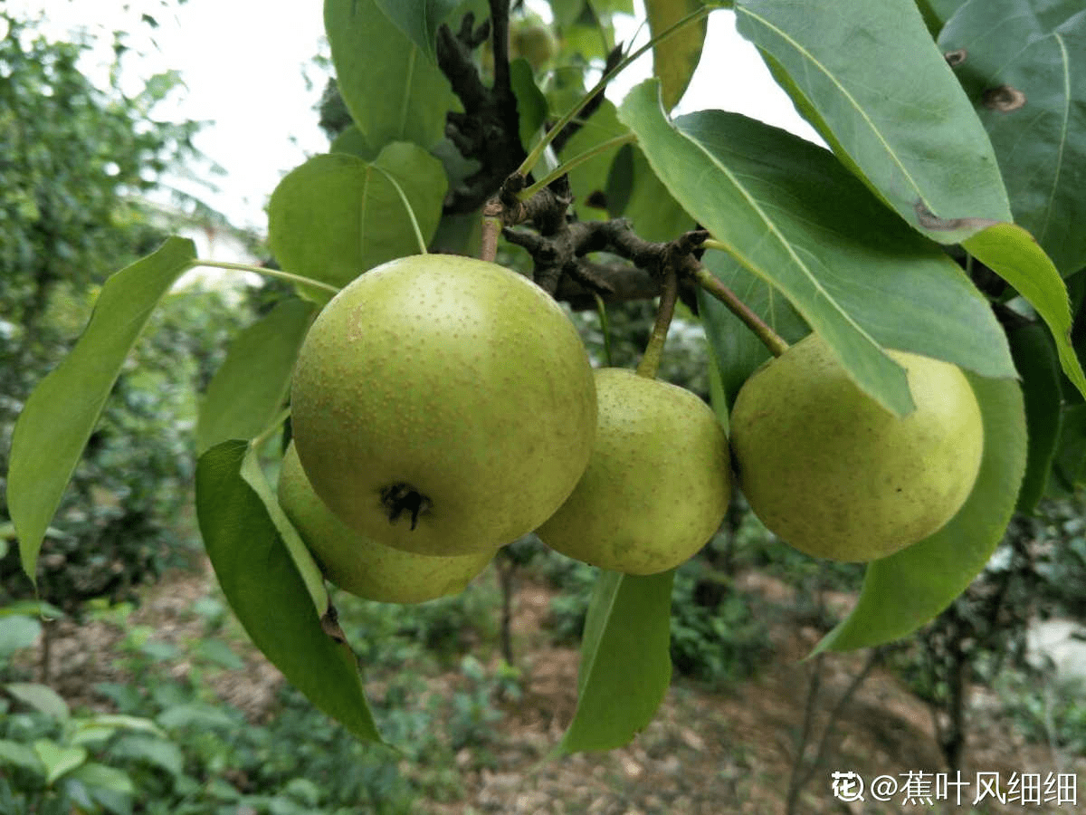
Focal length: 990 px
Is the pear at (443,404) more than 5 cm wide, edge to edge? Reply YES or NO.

YES.

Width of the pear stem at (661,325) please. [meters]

That'd be about 0.004 m.

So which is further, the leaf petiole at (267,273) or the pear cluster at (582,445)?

It would be the leaf petiole.

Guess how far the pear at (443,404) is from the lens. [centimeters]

21.7 cm or so.

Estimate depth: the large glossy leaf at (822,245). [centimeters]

22.2 cm.

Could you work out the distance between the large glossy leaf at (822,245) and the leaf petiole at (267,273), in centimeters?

Straight line: 17.2 cm.

